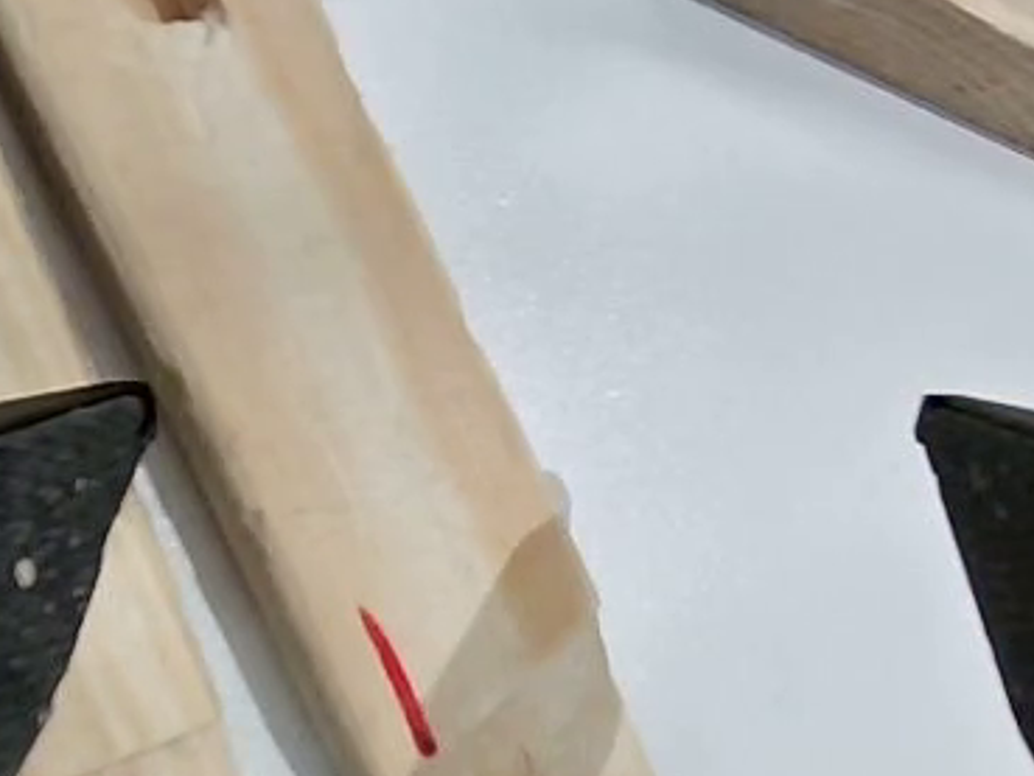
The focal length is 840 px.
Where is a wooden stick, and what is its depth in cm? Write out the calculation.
Location: (382, 500)
Edges: (145, 345), (416, 217)
Span in pixels = √((416 - 145)² + (345 - 217)²) = 300 px
True span ≈ 3.9 cm
Distance = focal length · true span / span in pixels = 840 · 3.9 / 300 = 10.9 cm
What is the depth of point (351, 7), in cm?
13.5
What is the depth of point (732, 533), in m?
0.154
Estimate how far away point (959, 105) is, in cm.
19.6
